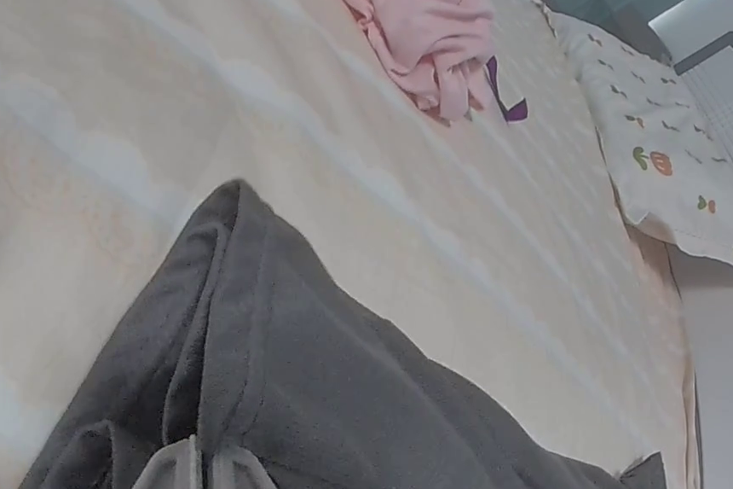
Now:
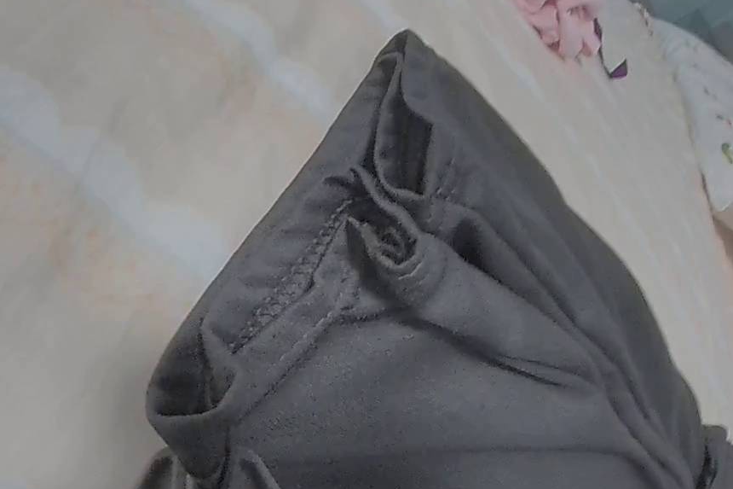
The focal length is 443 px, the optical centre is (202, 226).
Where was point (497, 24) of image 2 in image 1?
[347, 114]
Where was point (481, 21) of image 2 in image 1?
[321, 122]
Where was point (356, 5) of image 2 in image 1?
[84, 193]
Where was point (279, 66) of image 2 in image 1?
out of view
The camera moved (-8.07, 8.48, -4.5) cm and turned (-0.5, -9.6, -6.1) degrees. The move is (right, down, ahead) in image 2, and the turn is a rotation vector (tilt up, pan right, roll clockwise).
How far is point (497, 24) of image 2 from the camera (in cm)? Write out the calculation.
In image 1: (347, 114)
Lens distortion: too large to triangulate
Estimated depth ≈ 24.3 cm
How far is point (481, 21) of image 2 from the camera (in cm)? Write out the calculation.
In image 1: (321, 122)
Lens distortion: too large to triangulate
Estimated depth ≈ 23.2 cm
